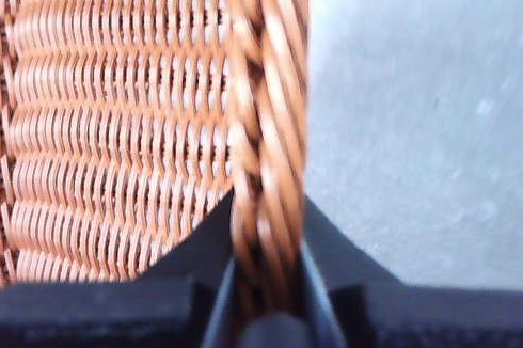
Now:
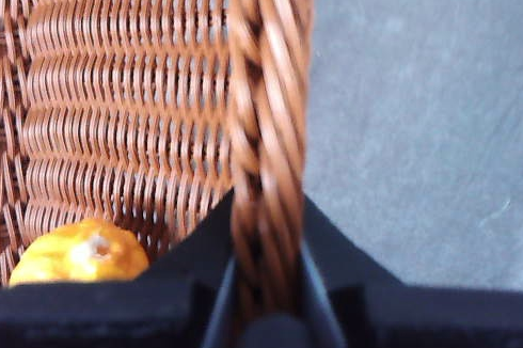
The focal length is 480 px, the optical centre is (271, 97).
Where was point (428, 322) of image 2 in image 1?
on the gripper
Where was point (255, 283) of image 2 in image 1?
on the gripper
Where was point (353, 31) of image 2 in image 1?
hidden
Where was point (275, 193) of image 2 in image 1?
moved
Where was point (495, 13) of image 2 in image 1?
hidden
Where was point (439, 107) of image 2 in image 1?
out of view
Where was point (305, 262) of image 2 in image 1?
on the gripper
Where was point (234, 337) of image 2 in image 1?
on the gripper
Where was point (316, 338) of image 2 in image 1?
on the gripper
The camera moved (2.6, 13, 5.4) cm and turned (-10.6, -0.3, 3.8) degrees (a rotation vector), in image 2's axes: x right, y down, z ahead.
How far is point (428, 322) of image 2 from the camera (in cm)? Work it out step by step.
Match in image 1: it moves with the camera, so can't triangulate
Depth: about 5.4 cm
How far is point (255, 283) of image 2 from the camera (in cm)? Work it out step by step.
Match in image 1: it moves with the camera, so can't triangulate
Depth: about 9.5 cm
